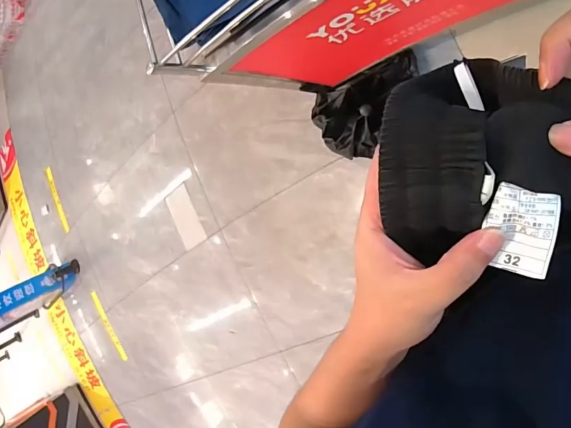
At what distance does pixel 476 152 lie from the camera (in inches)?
6.78

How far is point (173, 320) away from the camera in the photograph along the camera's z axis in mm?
2414

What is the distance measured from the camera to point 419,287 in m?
0.203

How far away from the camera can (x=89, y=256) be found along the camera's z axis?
2900 mm

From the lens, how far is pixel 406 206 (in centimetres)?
19.8

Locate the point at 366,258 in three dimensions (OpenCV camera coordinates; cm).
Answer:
(4.4, 2.4, 22.8)

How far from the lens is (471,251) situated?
18.5 centimetres

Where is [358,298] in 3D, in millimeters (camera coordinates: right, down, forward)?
(43, 49, 246)

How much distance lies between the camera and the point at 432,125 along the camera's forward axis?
0.602 feet

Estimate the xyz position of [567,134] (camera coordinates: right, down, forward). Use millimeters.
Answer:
(119, -41, 158)

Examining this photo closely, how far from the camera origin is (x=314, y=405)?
0.319 m

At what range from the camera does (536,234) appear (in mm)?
175
